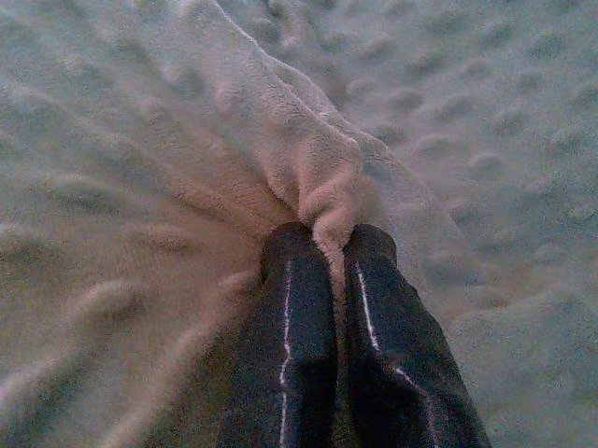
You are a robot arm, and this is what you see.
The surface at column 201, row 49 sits 11.0 centimeters from the camera.
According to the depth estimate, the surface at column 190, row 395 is 7.1 centimeters from the camera.
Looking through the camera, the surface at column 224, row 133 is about 10.4 centimeters away.
